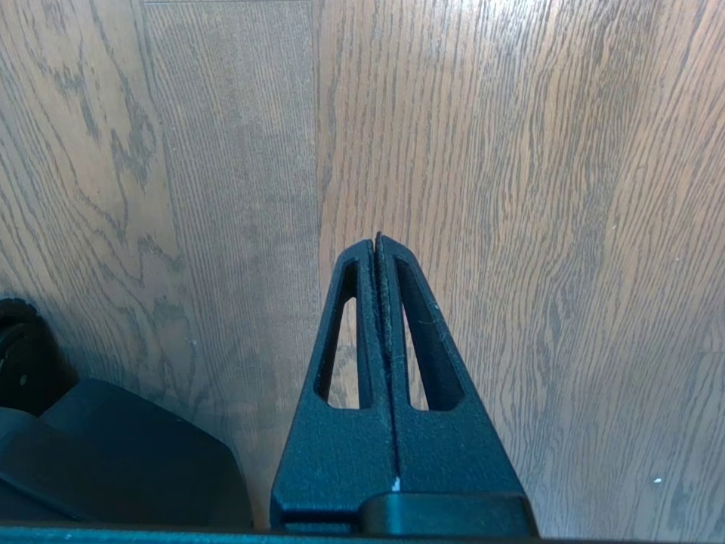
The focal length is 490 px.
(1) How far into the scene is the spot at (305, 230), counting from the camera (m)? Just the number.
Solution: 0.428
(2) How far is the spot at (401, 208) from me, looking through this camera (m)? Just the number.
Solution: 0.420
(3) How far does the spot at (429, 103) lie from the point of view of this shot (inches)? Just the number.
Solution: 15.1
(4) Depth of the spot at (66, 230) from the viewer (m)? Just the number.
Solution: 0.426
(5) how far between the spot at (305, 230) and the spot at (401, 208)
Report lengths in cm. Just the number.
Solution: 8.6
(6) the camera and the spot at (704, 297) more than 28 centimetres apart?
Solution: Yes.
